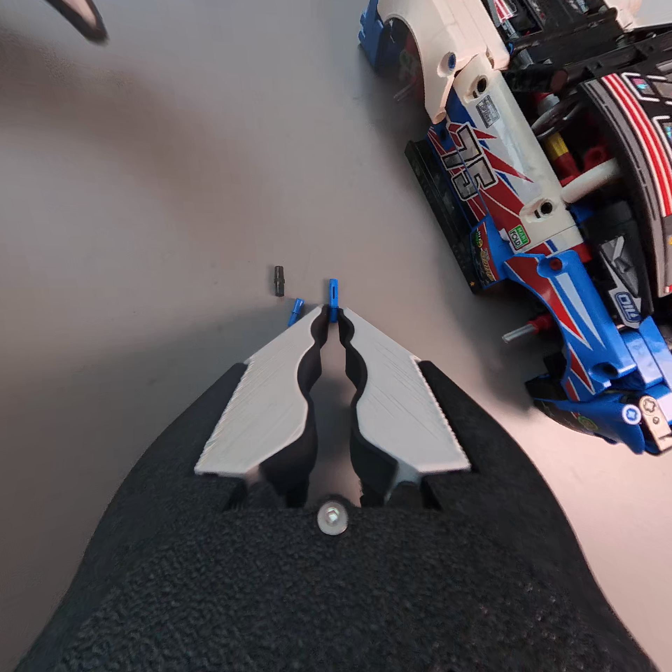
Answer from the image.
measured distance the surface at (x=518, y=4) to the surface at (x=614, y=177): 3.8 inches.
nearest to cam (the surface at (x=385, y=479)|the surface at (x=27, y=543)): The surface at (x=385, y=479).
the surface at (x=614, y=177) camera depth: 4.2 inches.
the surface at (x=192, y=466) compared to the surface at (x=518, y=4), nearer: The surface at (x=192, y=466).
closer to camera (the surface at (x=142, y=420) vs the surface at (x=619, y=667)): The surface at (x=619, y=667).
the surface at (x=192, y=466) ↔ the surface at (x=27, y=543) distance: 5.7 inches.
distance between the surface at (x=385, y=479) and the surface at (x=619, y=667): 1.7 inches.
